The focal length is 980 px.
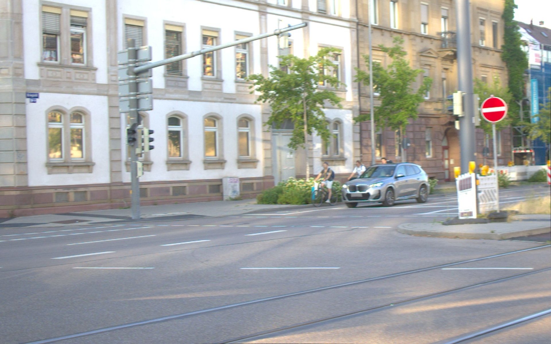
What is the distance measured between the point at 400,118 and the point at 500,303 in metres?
40.7

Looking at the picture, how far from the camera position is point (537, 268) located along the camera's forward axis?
13500 mm

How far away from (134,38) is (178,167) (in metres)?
5.78

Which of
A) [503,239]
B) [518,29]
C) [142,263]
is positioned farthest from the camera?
[518,29]

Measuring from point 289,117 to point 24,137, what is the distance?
1263 cm

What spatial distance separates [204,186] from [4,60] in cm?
1127

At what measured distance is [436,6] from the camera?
6082 cm

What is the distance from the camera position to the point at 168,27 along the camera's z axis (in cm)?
4124

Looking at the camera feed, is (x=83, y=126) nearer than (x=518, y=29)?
Yes

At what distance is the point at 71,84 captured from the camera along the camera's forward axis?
3660cm

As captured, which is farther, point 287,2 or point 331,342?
point 287,2

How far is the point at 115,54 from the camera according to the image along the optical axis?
38.5m

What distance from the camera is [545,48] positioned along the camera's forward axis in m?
70.7

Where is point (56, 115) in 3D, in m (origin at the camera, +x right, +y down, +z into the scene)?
(-7.98, -1.93, 36.16)

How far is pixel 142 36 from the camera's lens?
40179mm

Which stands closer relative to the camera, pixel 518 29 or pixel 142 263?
pixel 142 263

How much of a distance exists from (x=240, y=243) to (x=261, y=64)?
27.2 meters

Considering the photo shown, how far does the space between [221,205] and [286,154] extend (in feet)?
32.8

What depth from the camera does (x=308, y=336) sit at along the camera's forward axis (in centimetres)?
858

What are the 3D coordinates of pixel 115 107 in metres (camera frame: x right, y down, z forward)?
(-6.17, -2.37, 38.49)

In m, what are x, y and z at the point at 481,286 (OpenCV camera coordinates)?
(2.49, 1.41, 11.80)

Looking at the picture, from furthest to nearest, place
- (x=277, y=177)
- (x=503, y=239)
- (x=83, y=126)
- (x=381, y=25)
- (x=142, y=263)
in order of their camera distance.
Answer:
(x=381, y=25) → (x=277, y=177) → (x=83, y=126) → (x=503, y=239) → (x=142, y=263)

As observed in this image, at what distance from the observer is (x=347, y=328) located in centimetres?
894
